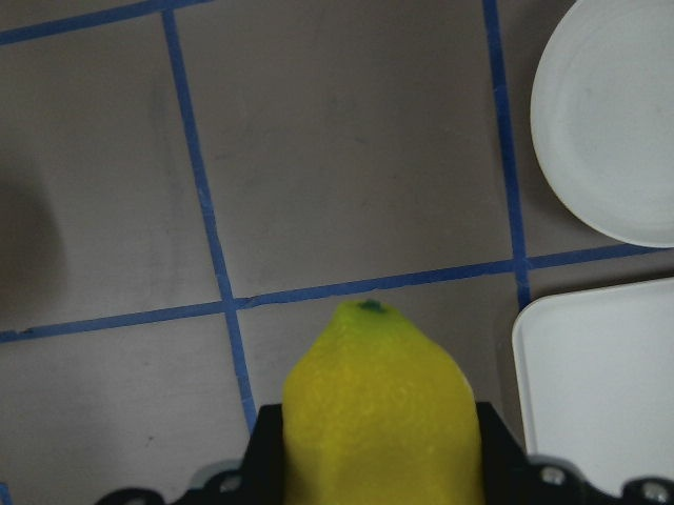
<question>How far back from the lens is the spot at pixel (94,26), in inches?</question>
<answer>14.5 inches</answer>
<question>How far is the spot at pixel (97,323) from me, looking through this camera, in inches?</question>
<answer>16.2 inches</answer>
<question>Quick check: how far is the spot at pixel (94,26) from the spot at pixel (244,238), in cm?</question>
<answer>19.5 centimeters</answer>
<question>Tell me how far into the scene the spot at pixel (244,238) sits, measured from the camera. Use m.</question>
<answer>0.391 meters</answer>
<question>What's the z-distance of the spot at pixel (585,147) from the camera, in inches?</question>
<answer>14.1 inches</answer>
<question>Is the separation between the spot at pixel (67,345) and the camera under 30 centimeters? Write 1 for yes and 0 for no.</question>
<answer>0</answer>
